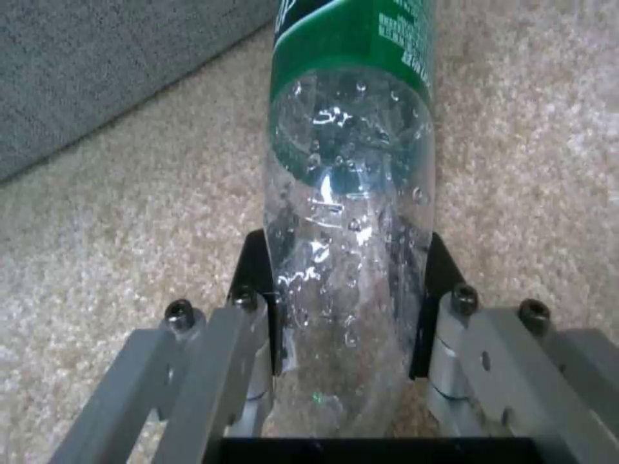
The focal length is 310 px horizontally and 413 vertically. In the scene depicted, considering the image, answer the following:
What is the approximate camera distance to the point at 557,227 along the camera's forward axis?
0.121 metres

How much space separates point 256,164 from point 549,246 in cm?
12.7

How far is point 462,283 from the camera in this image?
0.097m

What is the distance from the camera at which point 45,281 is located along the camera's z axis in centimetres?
15.3

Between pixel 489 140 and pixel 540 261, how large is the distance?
4.3cm

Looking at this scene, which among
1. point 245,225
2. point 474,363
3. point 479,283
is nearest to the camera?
point 474,363

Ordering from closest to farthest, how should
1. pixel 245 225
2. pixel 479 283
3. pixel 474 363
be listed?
pixel 474 363 → pixel 479 283 → pixel 245 225

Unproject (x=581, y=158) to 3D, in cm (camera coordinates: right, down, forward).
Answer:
(11.1, -2.3, 12.7)

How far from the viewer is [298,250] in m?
0.096

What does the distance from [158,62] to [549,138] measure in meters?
0.185

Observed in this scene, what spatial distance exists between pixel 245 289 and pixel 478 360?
0.214ft

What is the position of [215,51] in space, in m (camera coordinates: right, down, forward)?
(-0.052, -0.074, 0.169)

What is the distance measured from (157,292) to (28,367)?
0.208 feet

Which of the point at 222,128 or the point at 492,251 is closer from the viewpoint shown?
the point at 492,251

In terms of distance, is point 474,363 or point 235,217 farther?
point 235,217

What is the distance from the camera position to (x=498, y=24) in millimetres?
150

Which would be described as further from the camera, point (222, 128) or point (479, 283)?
point (222, 128)

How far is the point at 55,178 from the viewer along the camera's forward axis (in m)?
0.170

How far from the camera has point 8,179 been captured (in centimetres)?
17.5

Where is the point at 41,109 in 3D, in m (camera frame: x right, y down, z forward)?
(-0.131, -0.045, 0.150)

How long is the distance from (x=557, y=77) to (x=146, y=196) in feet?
0.650

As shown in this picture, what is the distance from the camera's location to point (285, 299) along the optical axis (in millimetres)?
96

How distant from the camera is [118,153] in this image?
168 millimetres
